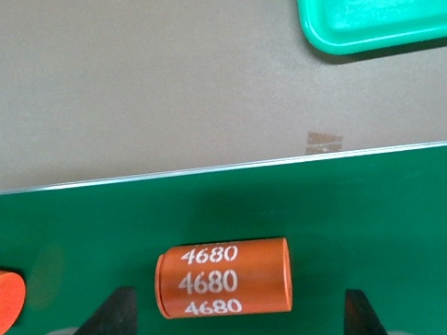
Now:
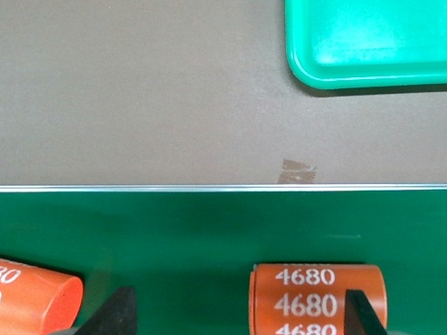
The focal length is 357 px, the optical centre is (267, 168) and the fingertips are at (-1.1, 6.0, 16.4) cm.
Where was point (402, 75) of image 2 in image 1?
[423, 29]
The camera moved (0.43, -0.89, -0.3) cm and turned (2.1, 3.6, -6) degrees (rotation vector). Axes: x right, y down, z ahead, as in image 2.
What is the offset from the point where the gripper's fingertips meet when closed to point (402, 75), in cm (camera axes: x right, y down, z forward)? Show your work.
In image 1: (423, 29)
Lens distortion: small
With the camera's turn undone = (423, 29) rotated by (-2.1, -3.6, 6) degrees = (408, 62)
Parallax in y = 62 - 75 = -13 px
Pixels from centre = 62 - 168 = -106 px
Depth = (focal length * move down - pixels from centre * move ahead) / parallax = (357 * (-0.89) - (-106) * (-0.3)) / (-13) = (-317.73 - 31.8) / (-13) = -349.53 / (-13) = 26.9 cm
Right of the camera ≈ 10.3 cm
Down from the camera ≈ -7.1 cm
Offset = (right, down, depth) - fingertips = (10.3, -7.1, 26.9) - (-1.1, 6.0, 16.4) = (11.4, -13.1, 10.5) cm
Between the fingers? no
